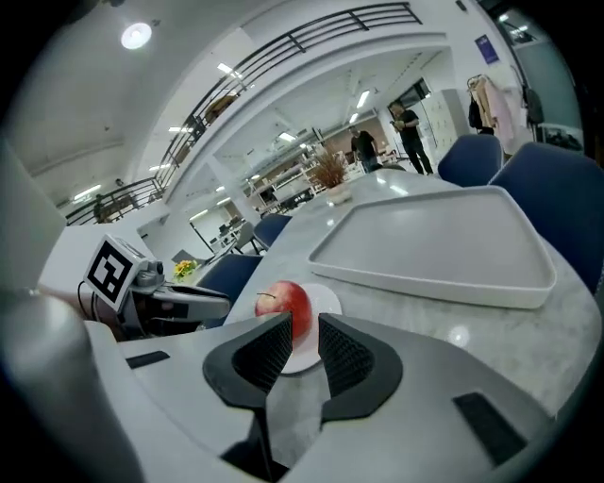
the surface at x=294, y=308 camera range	16.6 centimetres
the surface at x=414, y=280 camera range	13.7 centimetres
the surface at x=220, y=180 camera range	268.2 centimetres
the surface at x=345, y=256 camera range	27.7 centimetres
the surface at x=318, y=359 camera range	13.8 centimetres
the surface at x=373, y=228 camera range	30.4 centimetres
